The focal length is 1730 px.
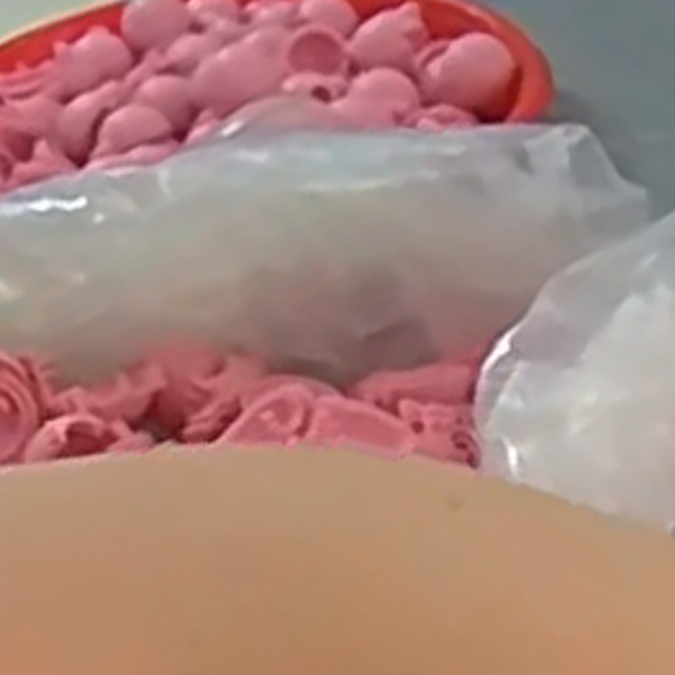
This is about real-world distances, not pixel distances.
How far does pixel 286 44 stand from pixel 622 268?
1.085ft

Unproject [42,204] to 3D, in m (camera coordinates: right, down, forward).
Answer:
(-0.085, -0.039, 0.509)

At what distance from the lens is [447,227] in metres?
0.49

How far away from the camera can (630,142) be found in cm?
72.5

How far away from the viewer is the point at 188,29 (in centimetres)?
74.5

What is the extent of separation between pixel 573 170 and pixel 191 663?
29.8 centimetres

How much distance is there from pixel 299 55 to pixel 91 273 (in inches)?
8.84

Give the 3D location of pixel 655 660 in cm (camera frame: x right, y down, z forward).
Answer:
(3.7, 3.8, 20.0)

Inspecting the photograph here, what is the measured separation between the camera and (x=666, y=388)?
38.1cm

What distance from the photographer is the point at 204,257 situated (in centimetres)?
48.6

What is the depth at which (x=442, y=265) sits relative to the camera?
49.6cm

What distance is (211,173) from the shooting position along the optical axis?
0.49 meters

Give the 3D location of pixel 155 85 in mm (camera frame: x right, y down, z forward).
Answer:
(-72, -101, 697)

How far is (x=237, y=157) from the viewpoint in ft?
1.61

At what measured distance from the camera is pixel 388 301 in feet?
1.65
